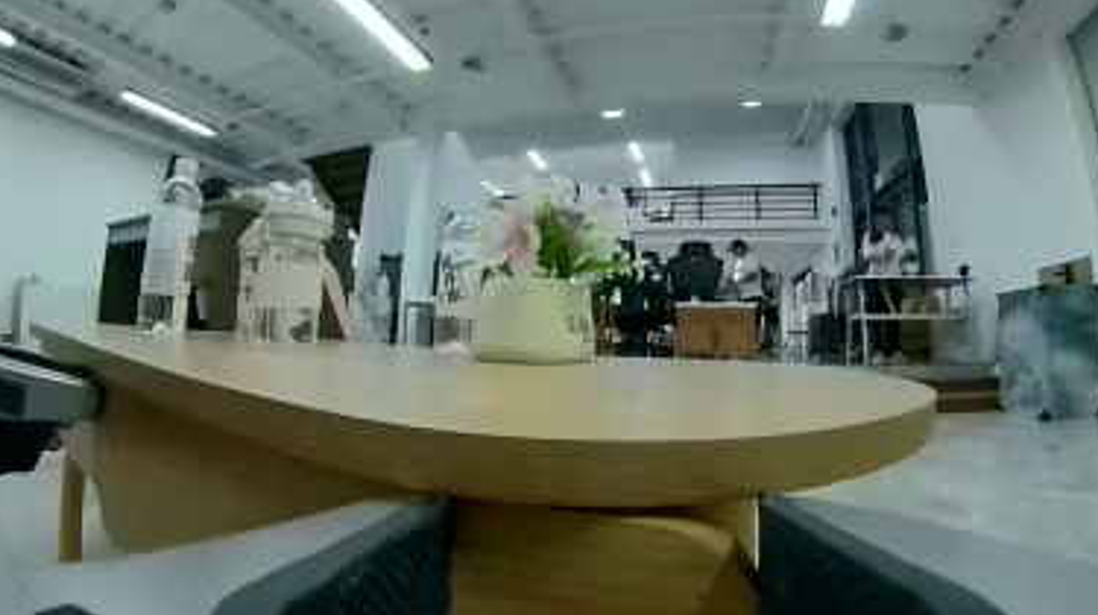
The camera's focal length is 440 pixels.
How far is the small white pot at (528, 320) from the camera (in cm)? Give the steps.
True size ≈ 10.5 cm
Edge pixels: (475, 319), (589, 319)
Apparent size = 589 − 475 = 114 px
Depth = focal length × true size / apparent size = 440 × 10.5 / 114 = 40.5 cm
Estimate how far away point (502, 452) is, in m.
0.093
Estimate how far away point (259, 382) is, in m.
0.141
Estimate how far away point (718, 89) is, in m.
3.709
